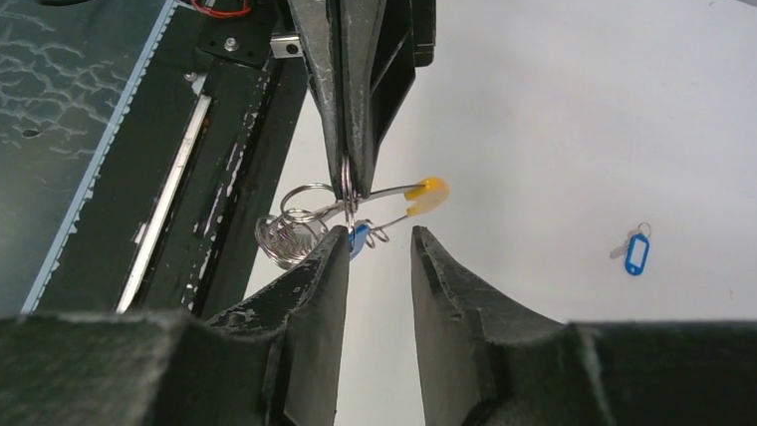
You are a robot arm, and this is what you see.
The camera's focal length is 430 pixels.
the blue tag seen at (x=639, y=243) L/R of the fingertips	Right
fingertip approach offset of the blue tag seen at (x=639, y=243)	0.169 meters
